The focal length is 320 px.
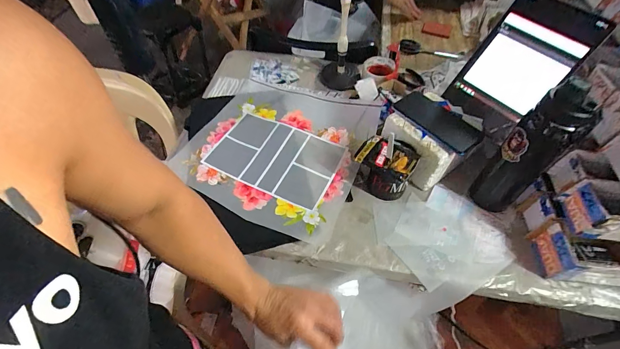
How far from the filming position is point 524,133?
0.51m

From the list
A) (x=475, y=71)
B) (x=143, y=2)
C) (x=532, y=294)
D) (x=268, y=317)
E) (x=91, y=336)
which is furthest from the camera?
(x=143, y=2)

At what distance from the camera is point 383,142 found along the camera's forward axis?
1.987 ft

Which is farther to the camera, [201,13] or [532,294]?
[201,13]

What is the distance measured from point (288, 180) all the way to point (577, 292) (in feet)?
1.80

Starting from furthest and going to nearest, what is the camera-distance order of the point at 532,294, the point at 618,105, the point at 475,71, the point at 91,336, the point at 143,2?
the point at 143,2
the point at 475,71
the point at 532,294
the point at 618,105
the point at 91,336

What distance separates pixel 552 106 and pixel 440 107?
8.39 inches

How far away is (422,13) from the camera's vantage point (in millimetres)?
1144

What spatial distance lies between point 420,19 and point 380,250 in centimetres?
95.2

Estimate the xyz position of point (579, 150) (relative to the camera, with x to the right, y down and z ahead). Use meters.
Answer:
(0.446, -0.040, 0.526)

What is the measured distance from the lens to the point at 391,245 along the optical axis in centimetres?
58.9

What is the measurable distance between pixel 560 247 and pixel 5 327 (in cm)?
68.4

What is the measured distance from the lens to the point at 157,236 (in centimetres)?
37.3

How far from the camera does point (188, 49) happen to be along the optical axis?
216.9 cm

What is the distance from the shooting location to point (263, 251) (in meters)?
0.58

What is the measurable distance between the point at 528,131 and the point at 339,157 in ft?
1.09

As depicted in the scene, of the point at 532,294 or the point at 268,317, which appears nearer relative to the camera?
the point at 268,317

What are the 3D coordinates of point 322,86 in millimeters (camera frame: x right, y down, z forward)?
(33, -239, 860)

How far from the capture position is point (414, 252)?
58.4 cm

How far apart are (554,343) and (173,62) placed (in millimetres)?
2498

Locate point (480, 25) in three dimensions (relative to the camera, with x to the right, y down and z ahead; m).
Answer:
(0.558, -0.488, 1.040)

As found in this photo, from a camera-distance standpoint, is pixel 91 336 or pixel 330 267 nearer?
pixel 91 336

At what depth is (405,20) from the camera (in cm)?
112.0
